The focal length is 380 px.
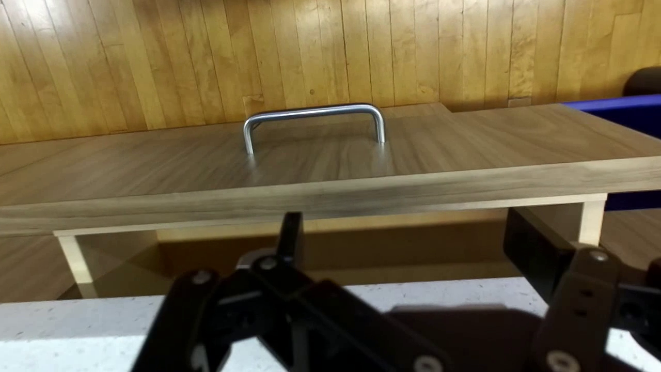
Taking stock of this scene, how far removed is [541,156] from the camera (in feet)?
0.720

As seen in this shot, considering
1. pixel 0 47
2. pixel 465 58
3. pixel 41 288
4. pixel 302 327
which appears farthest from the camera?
pixel 0 47

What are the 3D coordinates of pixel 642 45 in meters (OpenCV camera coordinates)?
(0.726, -0.320, 0.889)

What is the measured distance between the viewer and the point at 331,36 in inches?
36.94

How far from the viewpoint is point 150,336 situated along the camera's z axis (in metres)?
0.084

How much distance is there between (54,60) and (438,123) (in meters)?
1.133

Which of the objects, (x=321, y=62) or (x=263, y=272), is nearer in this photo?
(x=263, y=272)

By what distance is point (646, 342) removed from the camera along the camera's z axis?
0.108 m

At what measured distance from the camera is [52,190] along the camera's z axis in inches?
10.23

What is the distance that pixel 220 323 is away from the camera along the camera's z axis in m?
0.103

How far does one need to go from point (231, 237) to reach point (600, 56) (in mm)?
981

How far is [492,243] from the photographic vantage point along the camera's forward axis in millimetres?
343

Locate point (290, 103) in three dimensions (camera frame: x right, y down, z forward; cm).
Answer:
(-11.6, -21.0, 100.7)

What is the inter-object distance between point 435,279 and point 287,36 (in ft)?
2.561

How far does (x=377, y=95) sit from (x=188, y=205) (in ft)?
2.668

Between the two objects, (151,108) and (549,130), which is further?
(151,108)

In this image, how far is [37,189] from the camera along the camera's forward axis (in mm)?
265
